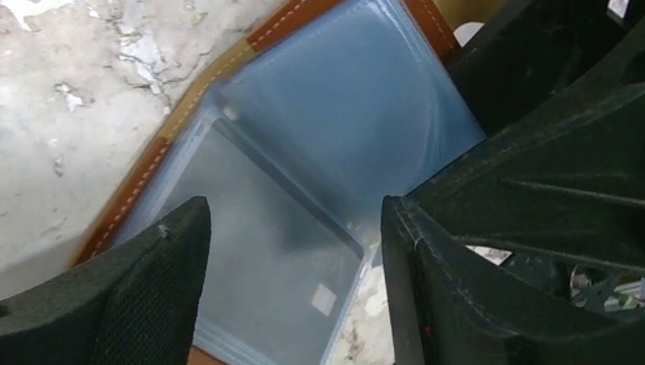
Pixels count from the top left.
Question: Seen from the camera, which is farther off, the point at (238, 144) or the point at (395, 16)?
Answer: The point at (238, 144).

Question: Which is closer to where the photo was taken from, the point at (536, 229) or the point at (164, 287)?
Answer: The point at (164, 287).

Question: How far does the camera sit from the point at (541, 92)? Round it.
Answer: 20 cm.

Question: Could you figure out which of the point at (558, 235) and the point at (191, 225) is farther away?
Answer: The point at (558, 235).

